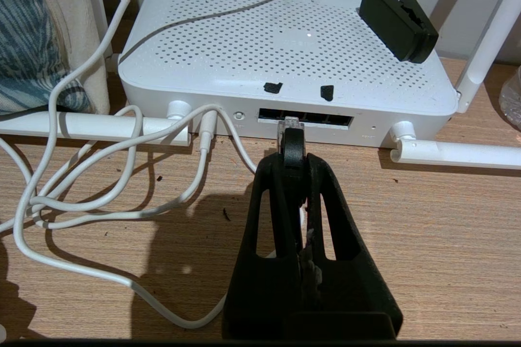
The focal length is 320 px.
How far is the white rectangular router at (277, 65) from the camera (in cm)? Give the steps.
True span ≈ 19.8 cm
Edge pixels: (122, 53), (449, 80)
Apparent span = √((449 − 122)² + (80 − 53)²) = 328 px
Distance from the camera = focal length × true span ÷ apparent span = 320 × 19.8 ÷ 328 = 19.3 cm
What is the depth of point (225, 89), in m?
0.17
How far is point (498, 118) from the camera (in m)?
0.24
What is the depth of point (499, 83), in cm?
25.6
